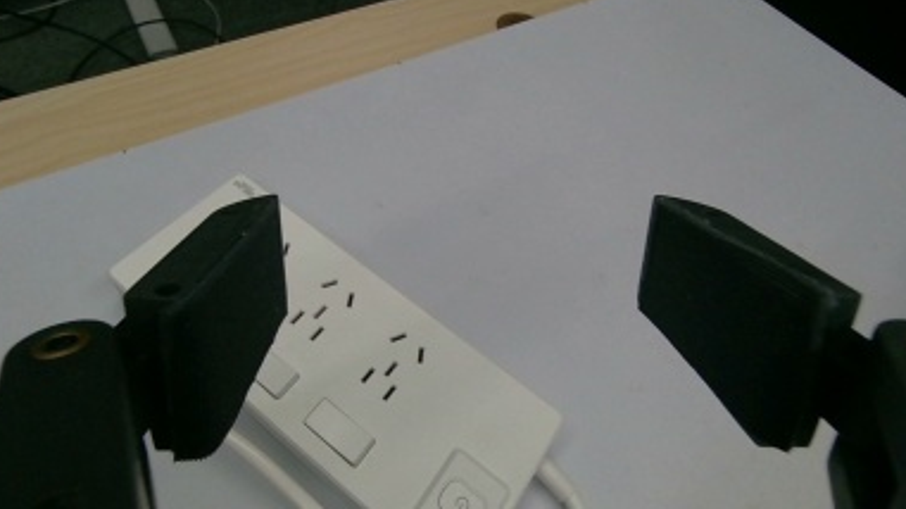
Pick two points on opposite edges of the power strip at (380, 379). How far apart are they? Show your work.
Real span ≈ 8.4 cm
Opposite edges: (314, 468), (428, 316)
Span in pixels = √((428 − 314)² + (468 − 316)²) = 190 px
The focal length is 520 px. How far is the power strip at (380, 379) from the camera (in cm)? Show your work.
Depth = focal length × real span ÷ span in pixels = 520 × 8.4 ÷ 190 = 23.0 cm
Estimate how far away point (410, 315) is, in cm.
25.4
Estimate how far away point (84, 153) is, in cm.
33.6
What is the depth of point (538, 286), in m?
0.299
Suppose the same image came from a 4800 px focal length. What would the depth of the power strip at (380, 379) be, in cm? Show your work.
Depth = focal length × real span ÷ span in pixels = 4800 × 8.4 ÷ 190 = 212.2 cm
